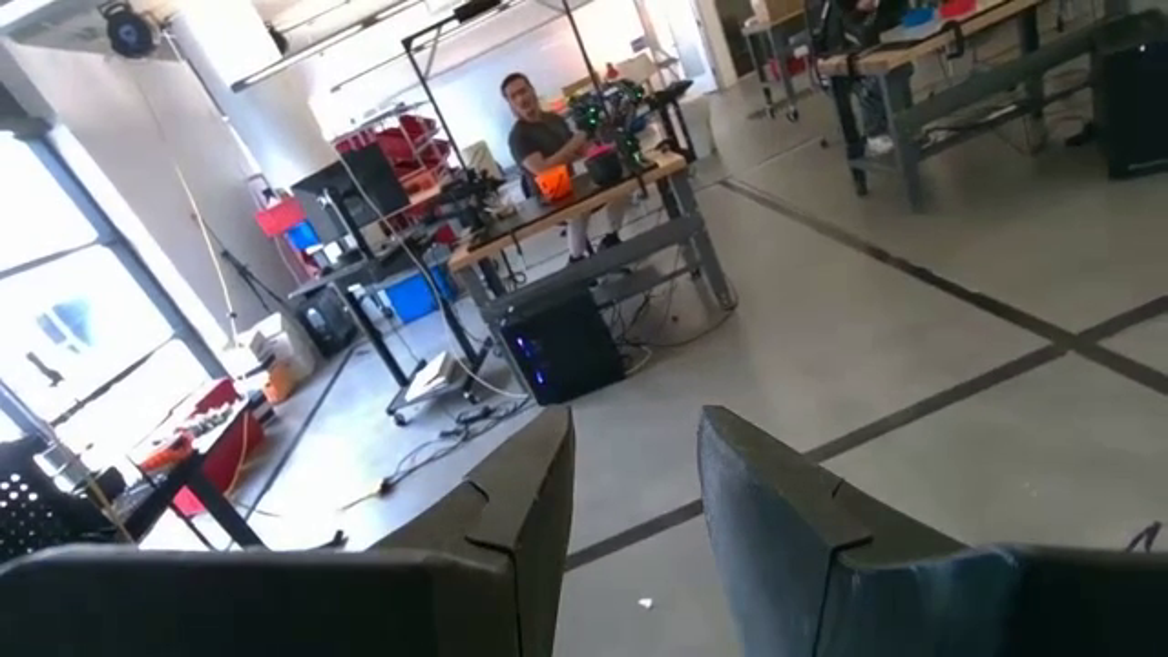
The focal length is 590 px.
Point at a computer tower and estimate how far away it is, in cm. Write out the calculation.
Position in the image: (557, 336)
Edge pixels: (519, 364), (606, 327)
Size in the image = sqrt((606 - 519)**2 + (364 - 327)**2) = 95 px
Real size ~ 48.5 cm
Depth = focal length * real size / size in the image = 590 * 48.5 / 95 = 301.2 cm
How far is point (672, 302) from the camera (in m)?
3.629
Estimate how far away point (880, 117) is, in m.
3.422
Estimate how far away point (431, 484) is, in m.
2.930
